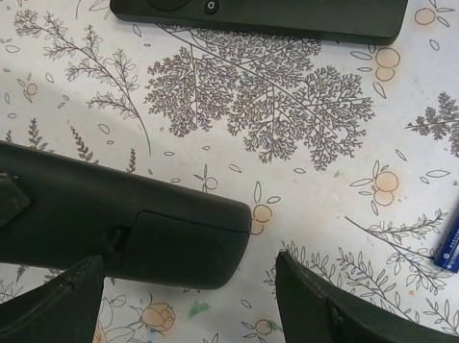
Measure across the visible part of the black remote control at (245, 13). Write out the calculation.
Real span ≈ 14.5 cm
Endpoints: (114, 13), (403, 13)
Span in pixels = 403 − 114 = 289 px
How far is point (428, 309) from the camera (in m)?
0.173
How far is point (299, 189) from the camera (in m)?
0.190
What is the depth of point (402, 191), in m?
0.177
